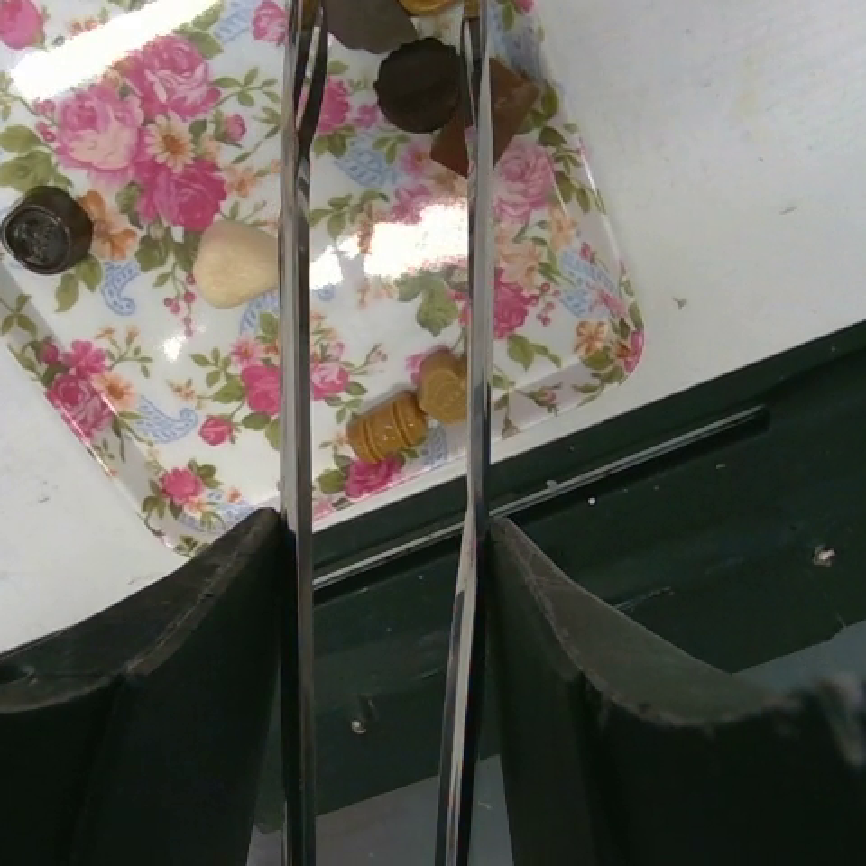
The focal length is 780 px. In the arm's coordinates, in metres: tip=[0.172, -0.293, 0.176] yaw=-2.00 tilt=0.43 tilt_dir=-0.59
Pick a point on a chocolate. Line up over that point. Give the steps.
Chocolate: at (417, 85)
Where the gripper would land: (369, 297)
Gap right in the image ≈ 0.016 m
Gap up in the image ≈ 0.075 m
Image right, in the arm's axes = (cos(yaw), sin(yaw)) = (cos(-2.00), sin(-2.00)) = (-0.416, -0.909)
Image up, in the arm's axes = (-sin(yaw), cos(yaw)) = (0.909, -0.416)
Move = gap right * image right + gap up * image up = 0.016 * (-0.416, -0.909) + 0.075 * (0.909, -0.416) = (0.062, -0.046) m
Target = tip + move = (0.172, -0.293) + (0.062, -0.046) = (0.234, -0.339) m
Distance to move = sqrt(0.062^2 + (-0.046)^2) = 0.077 m
Lined up to begin with (within 0.02 m)? 0.077 >= 0.02, so no
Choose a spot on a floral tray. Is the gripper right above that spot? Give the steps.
Floral tray: at (2, 98)
Where the gripper would land: (369, 297)
Gap right in the image ≈ -0.119 m
Gap up in the image ≈ 0.071 m
Image right, in the arm's axes = (cos(yaw), sin(yaw)) = (cos(-2.00), sin(-2.00)) = (-0.416, -0.909)
Image up, in the arm's axes = (-sin(yaw), cos(yaw)) = (0.909, -0.416)
Move = gap right * image right + gap up * image up = -0.119 * (-0.416, -0.909) + 0.071 * (0.909, -0.416) = (0.114, 0.079) m
Target = tip + move = (0.172, -0.293) + (0.114, 0.079) = (0.286, -0.214) m
Distance to move = sqrt(0.114^2 + 0.079^2) = 0.139 m
Lined up (within 0.02 m)? 0.139 >= 0.02, so no
